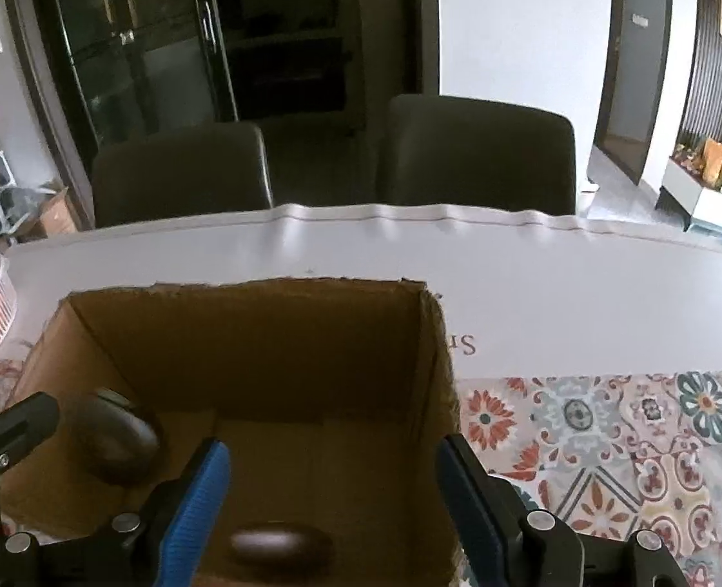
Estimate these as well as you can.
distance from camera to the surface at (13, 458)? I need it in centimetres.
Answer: It's about 8.8 centimetres away.
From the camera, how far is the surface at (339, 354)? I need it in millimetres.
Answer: Estimated at 233 millimetres.
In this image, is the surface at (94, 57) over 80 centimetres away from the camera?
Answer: yep
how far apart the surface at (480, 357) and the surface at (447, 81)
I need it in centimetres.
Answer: Straight line: 111.2 centimetres.
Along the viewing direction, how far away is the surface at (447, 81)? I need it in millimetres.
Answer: The surface at (447, 81) sits about 1152 millimetres away.
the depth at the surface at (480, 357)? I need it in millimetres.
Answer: Somewhere near 356 millimetres.
